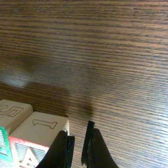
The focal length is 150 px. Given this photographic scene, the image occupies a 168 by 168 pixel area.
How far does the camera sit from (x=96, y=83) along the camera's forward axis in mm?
96

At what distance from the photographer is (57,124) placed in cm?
10.3

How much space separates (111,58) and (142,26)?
0.022 m

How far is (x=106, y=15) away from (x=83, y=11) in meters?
0.013

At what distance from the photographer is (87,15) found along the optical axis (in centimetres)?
8.3

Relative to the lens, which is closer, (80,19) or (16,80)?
(80,19)

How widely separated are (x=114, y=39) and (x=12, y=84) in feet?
0.269

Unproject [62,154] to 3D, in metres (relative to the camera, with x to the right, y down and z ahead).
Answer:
(-0.009, 0.029, 0.063)

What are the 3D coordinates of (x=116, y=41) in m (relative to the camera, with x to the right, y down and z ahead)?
(0.017, -0.023, 0.084)

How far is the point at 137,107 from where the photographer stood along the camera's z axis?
95mm

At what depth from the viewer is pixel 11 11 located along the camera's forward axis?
93 millimetres

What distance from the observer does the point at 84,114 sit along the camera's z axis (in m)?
0.107

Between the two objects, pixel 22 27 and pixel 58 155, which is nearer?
pixel 58 155

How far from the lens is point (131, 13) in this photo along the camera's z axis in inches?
3.07

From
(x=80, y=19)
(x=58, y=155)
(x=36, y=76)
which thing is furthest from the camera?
(x=36, y=76)

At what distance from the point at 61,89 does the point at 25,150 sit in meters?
0.045

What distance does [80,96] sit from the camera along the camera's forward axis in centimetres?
10.2
